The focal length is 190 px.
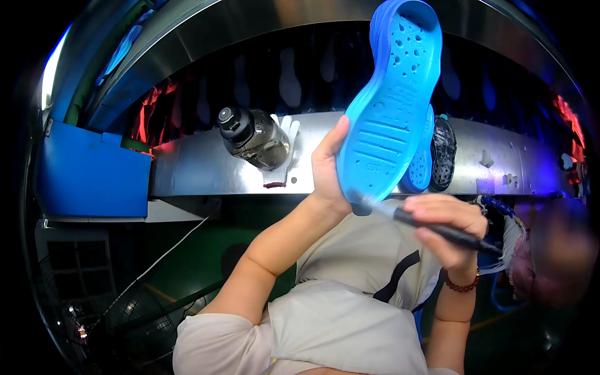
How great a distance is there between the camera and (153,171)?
66.1 cm

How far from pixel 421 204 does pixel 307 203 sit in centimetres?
13.2

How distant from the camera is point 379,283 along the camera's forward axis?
33.3 cm

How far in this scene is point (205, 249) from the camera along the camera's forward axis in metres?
1.315

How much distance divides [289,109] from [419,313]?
0.841m

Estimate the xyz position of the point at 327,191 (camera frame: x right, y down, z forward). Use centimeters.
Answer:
(2.0, -0.7, 21.0)

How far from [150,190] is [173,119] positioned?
1.163 ft

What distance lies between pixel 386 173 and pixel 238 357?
254 millimetres

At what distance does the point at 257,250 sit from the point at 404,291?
32.2 cm

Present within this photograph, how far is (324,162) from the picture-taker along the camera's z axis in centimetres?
19.9

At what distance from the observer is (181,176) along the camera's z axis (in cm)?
61.8

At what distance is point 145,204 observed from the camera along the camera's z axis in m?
0.611

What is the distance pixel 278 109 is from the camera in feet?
1.944

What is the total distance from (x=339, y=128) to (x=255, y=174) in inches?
16.58

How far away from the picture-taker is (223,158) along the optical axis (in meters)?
0.582

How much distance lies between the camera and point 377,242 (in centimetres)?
37.4

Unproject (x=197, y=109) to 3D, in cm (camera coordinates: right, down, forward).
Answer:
(-48.1, -38.0, 65.8)

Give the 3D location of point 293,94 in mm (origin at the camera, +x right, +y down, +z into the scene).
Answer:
(-53, -339, 567)
